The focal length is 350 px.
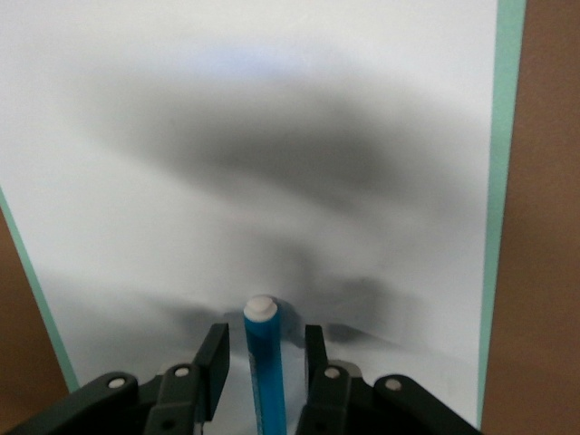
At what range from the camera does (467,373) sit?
6.71 inches

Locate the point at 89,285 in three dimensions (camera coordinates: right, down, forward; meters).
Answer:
(-0.099, 0.032, 0.170)

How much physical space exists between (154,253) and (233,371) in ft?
0.240

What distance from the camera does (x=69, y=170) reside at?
0.152 m

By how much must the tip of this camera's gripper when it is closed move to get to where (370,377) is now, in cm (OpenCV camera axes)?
(5.0, 2.0, 1.1)

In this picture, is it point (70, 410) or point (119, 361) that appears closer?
point (70, 410)

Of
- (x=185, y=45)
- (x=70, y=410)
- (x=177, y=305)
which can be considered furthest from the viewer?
(x=177, y=305)

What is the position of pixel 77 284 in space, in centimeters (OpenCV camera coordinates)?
(-10.5, 3.2, 17.1)

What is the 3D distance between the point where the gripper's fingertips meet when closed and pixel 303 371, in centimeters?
2.7

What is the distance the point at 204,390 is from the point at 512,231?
0.452ft

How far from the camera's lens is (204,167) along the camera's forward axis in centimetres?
14.7

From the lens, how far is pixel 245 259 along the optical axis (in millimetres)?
159

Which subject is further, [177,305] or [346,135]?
[177,305]

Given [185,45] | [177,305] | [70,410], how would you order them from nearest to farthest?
[70,410] < [185,45] < [177,305]

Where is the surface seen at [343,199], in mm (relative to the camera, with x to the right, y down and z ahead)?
(22, -8, 147)

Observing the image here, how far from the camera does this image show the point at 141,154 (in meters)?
0.147

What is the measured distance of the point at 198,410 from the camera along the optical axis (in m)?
0.097

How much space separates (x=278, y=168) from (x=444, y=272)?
86 mm

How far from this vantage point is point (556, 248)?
14.9 centimetres

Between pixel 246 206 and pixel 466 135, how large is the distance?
0.304 feet

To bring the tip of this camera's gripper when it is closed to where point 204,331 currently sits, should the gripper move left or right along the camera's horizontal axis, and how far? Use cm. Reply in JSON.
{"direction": "left", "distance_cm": 3.3}

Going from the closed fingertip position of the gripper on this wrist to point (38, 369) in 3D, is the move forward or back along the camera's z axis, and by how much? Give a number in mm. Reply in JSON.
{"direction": "forward", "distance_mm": 28}

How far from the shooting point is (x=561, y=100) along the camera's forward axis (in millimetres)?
130

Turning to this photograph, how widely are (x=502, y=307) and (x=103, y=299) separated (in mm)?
190

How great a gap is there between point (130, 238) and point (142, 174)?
0.032 meters

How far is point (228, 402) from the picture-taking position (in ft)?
0.612

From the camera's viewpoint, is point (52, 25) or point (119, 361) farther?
point (119, 361)
